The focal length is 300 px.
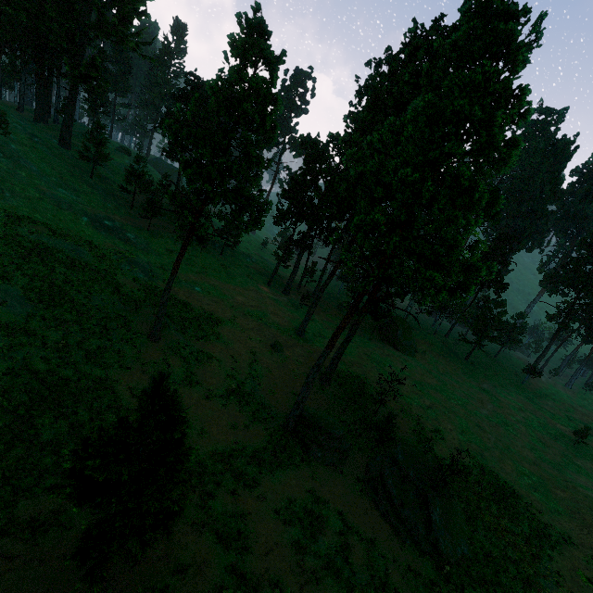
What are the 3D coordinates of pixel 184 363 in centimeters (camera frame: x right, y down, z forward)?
(-933, 561, 2477)

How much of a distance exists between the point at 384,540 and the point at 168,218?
53.7 m

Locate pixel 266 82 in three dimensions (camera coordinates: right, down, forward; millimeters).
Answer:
(-1979, -14035, 19484)

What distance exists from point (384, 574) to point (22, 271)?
106ft

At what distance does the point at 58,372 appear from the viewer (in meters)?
18.7

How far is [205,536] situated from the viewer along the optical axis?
1427 centimetres

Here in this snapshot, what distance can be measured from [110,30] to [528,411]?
90.6 meters

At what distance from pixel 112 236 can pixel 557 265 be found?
97165mm

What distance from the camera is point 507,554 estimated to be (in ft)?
69.7

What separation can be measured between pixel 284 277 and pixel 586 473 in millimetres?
54779

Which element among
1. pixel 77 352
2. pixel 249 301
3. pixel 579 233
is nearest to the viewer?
pixel 77 352

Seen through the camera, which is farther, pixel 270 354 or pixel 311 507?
pixel 270 354

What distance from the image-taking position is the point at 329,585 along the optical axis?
14523mm

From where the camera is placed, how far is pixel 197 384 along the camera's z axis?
23609 millimetres

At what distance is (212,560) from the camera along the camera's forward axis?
44.2ft

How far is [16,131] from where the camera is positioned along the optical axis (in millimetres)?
43688

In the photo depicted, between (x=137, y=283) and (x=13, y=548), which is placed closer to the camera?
(x=13, y=548)

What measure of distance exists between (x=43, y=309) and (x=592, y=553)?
154 ft

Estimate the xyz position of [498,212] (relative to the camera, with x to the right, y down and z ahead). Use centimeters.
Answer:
(1552, -643, 2273)

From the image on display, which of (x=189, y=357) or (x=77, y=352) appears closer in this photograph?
(x=77, y=352)

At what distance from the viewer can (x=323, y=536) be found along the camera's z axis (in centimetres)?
1723

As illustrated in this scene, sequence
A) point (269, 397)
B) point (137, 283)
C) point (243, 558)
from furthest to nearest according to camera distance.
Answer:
point (137, 283) → point (269, 397) → point (243, 558)

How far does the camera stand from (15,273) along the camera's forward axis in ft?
73.3
